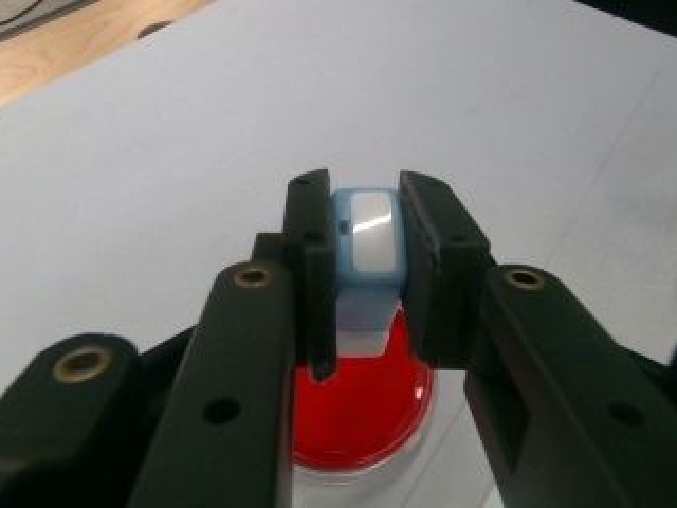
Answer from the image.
Operator: Can you estimate how far point (x=538, y=153) is from point (x=288, y=388), in centimetres?
Robot: 26.0 cm
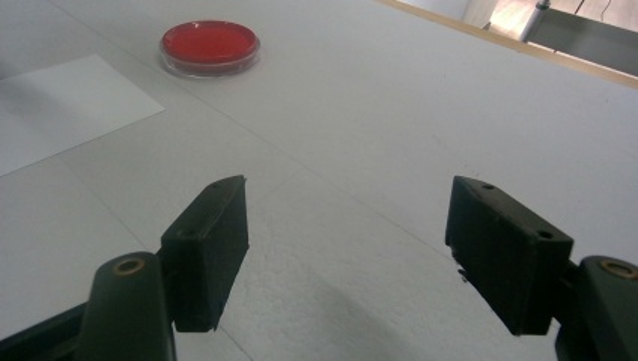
Operator: Can you estimate how far point (x=319, y=280) is from point (x=559, y=187), in centimetres?
Robot: 16.5 cm
